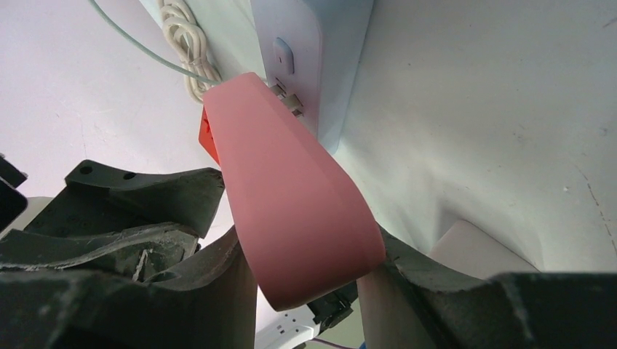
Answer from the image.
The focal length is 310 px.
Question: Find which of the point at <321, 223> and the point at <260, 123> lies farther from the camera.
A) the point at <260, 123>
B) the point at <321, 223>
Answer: A

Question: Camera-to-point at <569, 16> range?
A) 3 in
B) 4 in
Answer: A

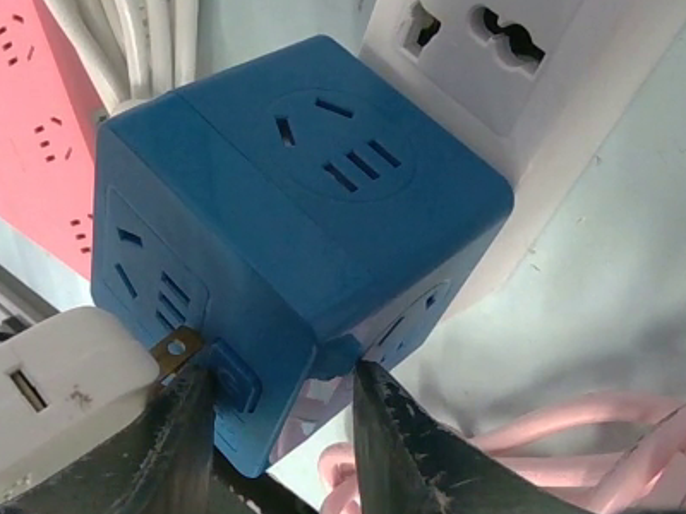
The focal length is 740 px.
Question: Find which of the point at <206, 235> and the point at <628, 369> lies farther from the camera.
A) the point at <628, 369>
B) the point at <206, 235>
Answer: A

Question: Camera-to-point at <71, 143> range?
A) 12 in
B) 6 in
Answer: A

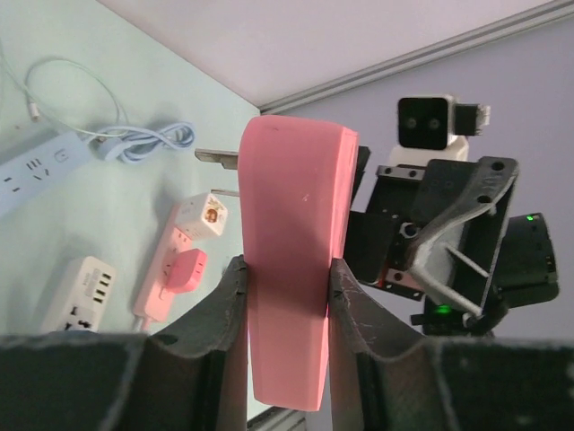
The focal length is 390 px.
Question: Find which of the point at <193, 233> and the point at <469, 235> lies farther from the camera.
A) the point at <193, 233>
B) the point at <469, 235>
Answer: A

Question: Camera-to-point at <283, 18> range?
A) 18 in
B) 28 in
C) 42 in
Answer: B

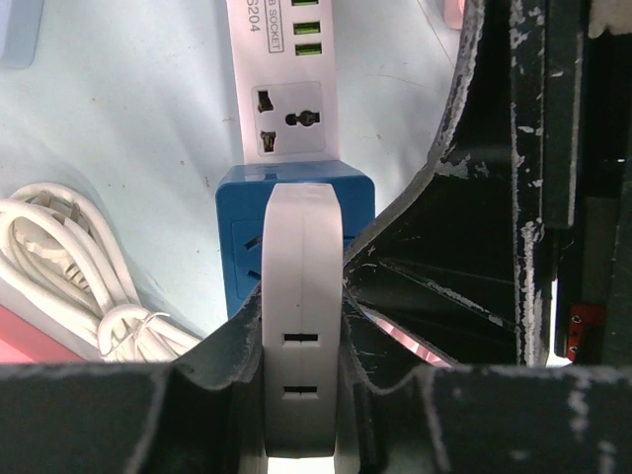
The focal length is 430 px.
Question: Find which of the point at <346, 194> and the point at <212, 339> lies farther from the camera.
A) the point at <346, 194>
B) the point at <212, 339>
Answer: A

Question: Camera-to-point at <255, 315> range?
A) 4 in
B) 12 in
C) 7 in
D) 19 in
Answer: A

